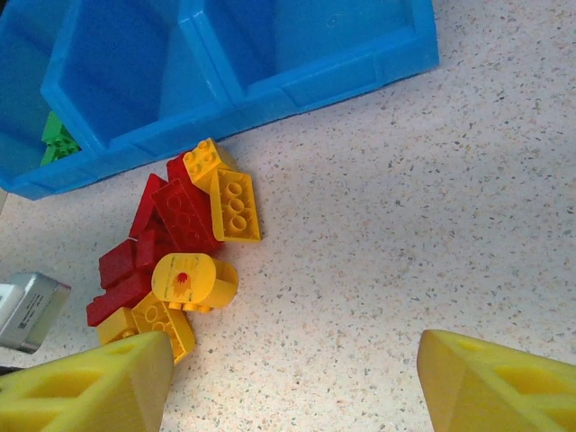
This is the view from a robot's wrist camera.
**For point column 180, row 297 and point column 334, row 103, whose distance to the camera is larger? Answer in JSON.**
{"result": "point column 334, row 103"}

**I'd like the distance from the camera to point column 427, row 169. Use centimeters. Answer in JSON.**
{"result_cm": 25.0}

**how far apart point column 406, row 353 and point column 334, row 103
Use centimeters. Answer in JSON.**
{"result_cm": 20.6}

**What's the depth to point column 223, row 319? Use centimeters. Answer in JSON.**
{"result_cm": 27.9}

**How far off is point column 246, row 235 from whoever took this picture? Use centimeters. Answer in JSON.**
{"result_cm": 27.8}

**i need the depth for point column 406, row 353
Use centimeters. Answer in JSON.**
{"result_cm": 21.6}

